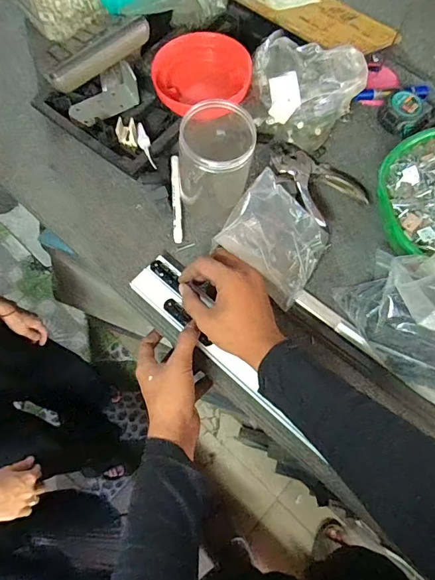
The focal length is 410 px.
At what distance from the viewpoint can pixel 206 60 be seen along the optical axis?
2.012ft

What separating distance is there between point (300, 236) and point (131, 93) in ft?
1.17

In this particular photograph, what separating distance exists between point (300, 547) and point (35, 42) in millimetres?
1616

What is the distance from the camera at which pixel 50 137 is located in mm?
672

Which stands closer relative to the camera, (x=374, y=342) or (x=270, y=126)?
(x=374, y=342)

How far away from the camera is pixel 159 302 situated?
21.42 inches

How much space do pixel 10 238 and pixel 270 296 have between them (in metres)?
1.75

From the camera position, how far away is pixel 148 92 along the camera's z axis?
660mm

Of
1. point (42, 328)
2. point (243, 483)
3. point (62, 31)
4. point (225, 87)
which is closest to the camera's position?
point (225, 87)

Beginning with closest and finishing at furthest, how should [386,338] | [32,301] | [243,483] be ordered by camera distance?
[386,338]
[243,483]
[32,301]

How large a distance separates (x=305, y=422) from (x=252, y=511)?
3.942 feet

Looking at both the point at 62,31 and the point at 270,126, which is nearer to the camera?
the point at 270,126

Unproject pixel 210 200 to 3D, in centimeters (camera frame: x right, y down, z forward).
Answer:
(-1.0, -12.7, 57.9)

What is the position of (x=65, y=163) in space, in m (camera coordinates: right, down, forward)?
(-0.243, -0.201, 0.653)

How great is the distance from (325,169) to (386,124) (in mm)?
136

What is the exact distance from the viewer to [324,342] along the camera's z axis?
537mm

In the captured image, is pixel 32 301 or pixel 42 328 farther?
pixel 32 301

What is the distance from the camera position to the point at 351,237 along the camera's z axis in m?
0.60

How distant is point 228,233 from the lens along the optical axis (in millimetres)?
525

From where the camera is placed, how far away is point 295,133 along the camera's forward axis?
623 mm

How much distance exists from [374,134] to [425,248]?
0.831 ft

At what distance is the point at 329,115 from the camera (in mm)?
626

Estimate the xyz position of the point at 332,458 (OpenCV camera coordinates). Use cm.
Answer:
(11.8, 17.2, 41.9)
